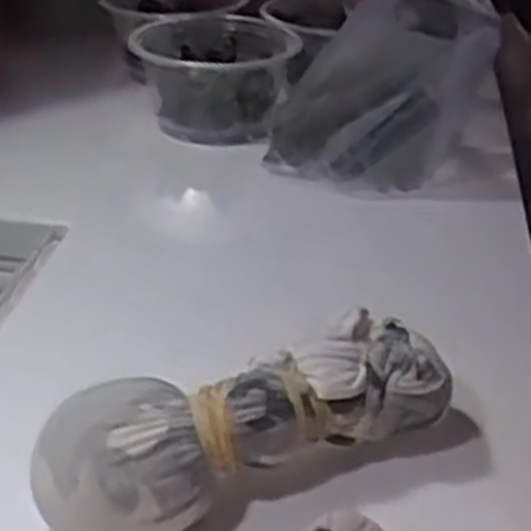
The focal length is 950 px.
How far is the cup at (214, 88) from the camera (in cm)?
65.8
